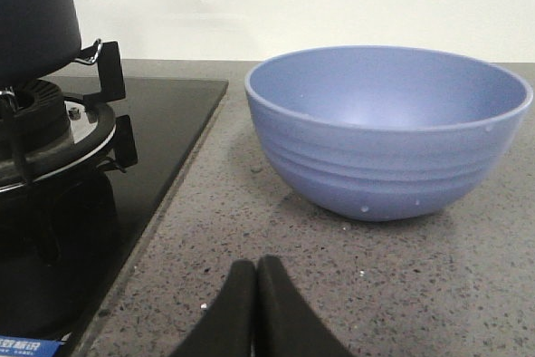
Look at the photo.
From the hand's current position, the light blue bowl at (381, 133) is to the right.
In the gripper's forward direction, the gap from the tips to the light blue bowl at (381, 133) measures 77 mm.
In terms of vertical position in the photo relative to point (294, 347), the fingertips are further up.
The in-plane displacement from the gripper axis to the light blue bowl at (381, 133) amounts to 50 mm to the right and 21 mm up.
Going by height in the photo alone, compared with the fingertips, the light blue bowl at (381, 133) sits higher.
